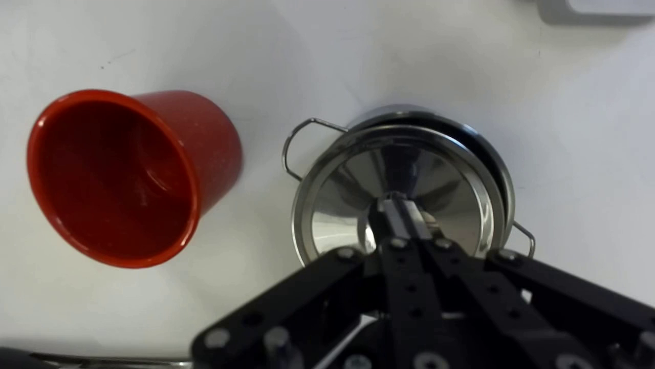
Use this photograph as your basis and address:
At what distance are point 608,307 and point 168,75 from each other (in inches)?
9.91

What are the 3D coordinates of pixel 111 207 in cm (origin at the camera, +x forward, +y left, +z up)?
(22.7, 13.1, -1.3)

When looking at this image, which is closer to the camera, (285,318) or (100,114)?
(285,318)

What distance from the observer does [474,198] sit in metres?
0.18

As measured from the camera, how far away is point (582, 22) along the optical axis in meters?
0.20

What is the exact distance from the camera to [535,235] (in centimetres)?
24.4

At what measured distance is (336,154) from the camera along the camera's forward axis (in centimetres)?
17.5

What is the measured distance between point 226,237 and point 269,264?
0.04m

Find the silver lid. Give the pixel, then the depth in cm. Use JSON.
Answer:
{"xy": [337, 197], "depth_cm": 18.1}

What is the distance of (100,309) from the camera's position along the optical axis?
0.32 metres

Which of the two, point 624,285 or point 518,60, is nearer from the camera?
point 518,60

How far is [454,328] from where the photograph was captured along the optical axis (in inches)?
3.60

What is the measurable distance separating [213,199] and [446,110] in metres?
0.15

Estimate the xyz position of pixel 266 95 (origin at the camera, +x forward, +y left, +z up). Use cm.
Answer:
(23.9, 4.0, 5.8)

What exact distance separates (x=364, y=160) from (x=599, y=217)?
0.17m

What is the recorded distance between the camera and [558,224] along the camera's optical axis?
239 mm

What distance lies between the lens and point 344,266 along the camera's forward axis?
0.11m

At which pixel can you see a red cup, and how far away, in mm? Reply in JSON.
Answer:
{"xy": [217, 143], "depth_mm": 213}

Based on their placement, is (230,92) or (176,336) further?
(176,336)

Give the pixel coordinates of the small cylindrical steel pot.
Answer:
(506, 180)
